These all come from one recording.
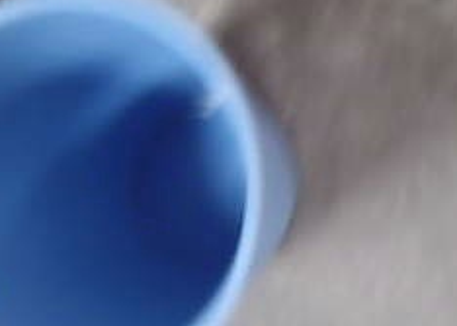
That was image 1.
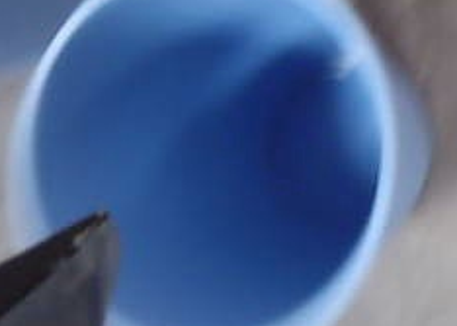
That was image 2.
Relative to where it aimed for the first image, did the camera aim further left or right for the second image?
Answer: left
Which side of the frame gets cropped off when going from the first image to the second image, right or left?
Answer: right
